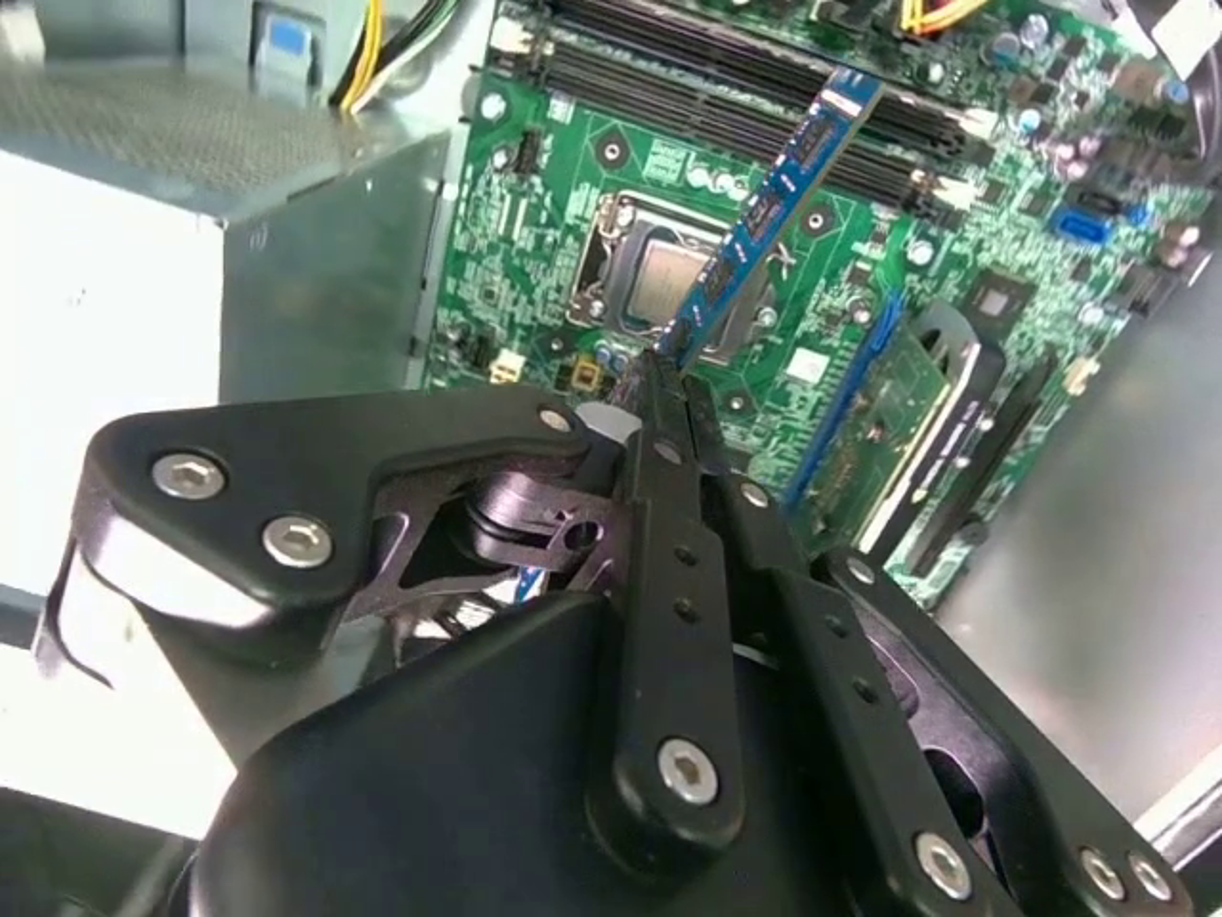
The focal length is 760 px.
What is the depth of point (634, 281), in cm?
27.8
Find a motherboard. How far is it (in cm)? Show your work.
Pixel: (1016, 209)
Edges: (480, 78), (1106, 357)
Size in pixels = sqrt((1106 - 480)^2 + (357 - 78)^2) = 685 px
Actual size: about 24.5 cm
Distance = focal length * actual size / size in pixels = 760 * 24.5 / 685 = 27.2 cm
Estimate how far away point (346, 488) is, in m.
0.082
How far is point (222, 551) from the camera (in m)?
0.068
